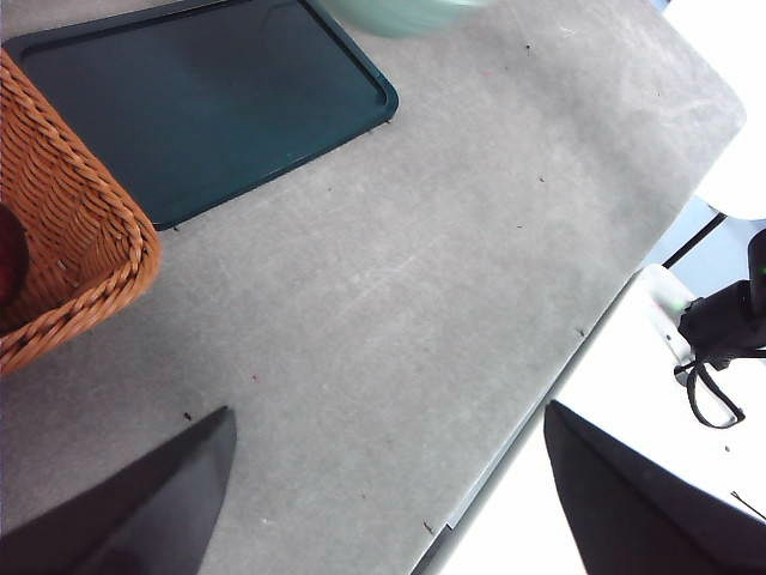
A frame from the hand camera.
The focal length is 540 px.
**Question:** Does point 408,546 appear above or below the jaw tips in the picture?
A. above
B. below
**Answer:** B.

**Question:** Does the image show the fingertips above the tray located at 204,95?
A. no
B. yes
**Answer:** A.

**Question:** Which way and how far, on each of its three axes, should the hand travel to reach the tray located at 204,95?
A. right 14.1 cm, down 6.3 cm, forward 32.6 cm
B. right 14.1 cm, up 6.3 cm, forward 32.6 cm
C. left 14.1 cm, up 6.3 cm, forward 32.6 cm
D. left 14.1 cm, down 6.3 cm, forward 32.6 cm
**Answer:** C.

